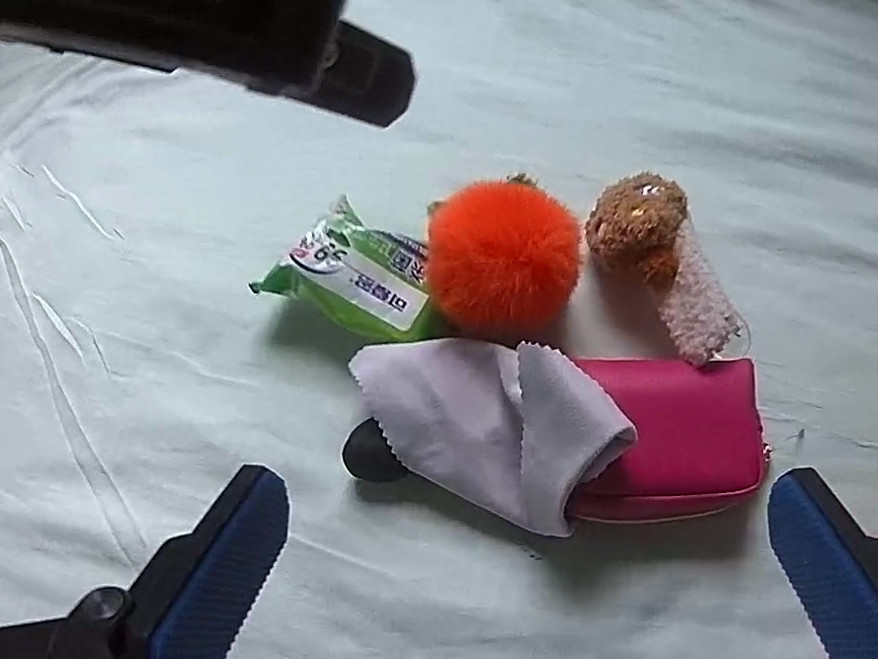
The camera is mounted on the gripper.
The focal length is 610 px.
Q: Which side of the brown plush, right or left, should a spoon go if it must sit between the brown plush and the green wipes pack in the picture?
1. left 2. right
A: 1. left
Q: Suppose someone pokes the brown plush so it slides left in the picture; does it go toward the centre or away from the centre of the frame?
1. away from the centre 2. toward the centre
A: 2. toward the centre
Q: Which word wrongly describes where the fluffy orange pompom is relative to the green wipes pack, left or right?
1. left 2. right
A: 1. left
